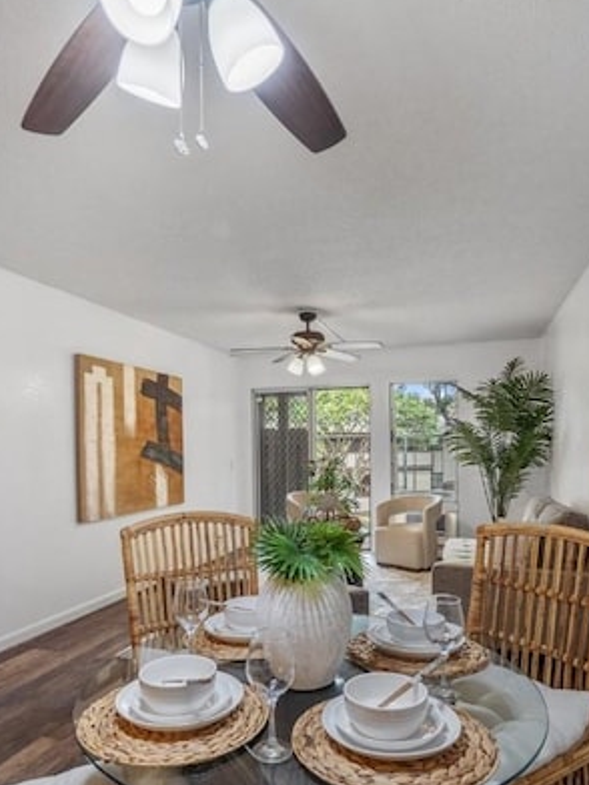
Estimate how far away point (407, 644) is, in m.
1.431
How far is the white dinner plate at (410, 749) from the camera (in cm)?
102.6
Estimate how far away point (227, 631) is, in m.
1.595
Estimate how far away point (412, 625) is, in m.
1.464
